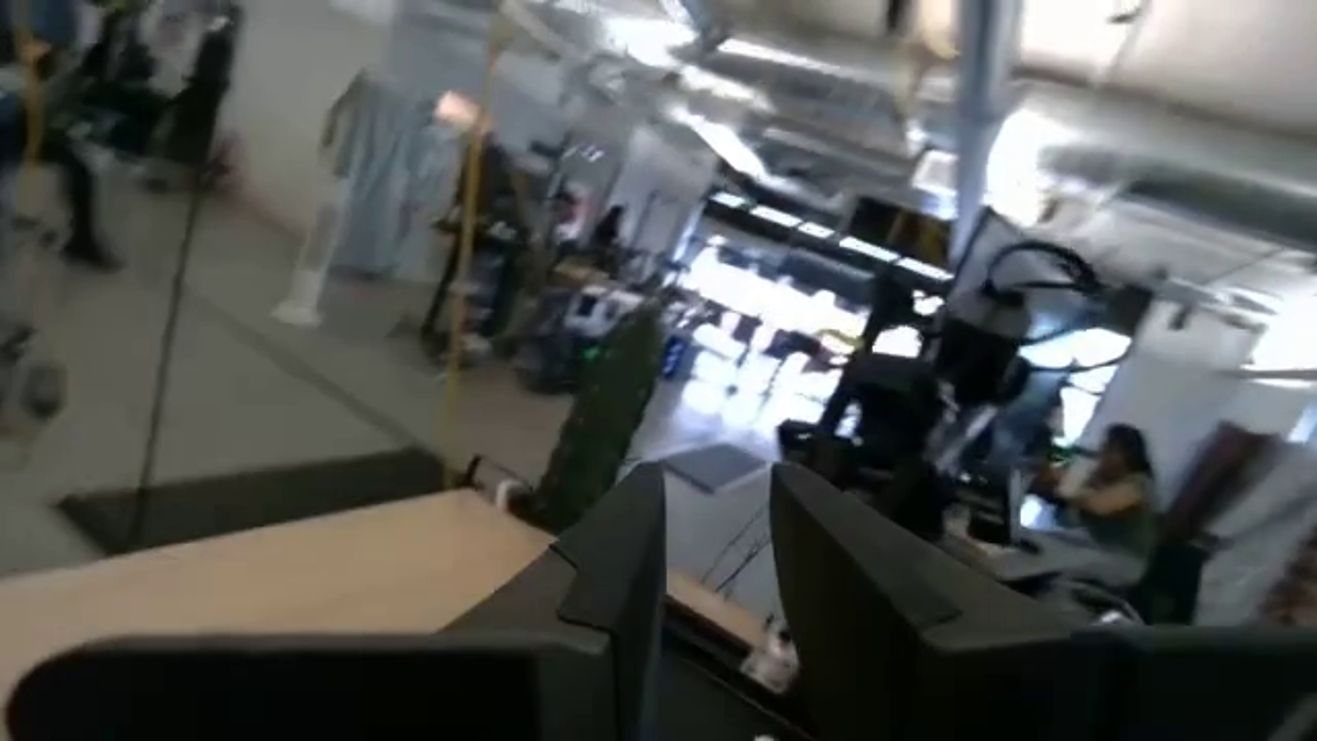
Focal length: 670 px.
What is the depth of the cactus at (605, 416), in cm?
63.1
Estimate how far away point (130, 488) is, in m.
2.06
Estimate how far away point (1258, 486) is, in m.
3.69
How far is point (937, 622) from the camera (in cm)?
5.8
